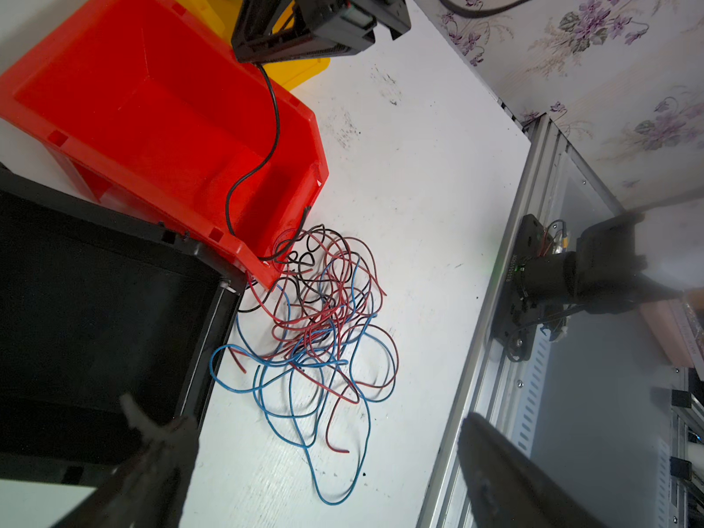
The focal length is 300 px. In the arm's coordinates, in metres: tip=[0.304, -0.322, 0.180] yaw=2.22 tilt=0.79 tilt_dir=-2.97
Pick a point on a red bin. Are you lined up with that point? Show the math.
Red bin: pixel (133, 92)
Where the gripper would land, going straight down: (242, 368)
Error right in the picture ≈ -0.099 m
Error up in the picture ≈ 0.206 m
Picture right, in the arm's axes = (cos(yaw), sin(yaw)) = (cos(2.22), sin(2.22)) = (-0.605, 0.797)
Picture up, in the arm's axes = (-sin(yaw), cos(yaw)) = (-0.797, -0.605)
Move = error right × picture right + error up × picture up = -0.099 × (-0.605, 0.797) + 0.206 × (-0.797, -0.605) = (-0.104, -0.204) m
Goal = tip + move = (0.304, -0.322) + (-0.104, -0.204) = (0.200, -0.526) m
Length of the move = √((-0.104)² + (-0.204)²) = 0.229 m
Lined up (within 0.02 m)? 0.229 ≥ 0.02, so no
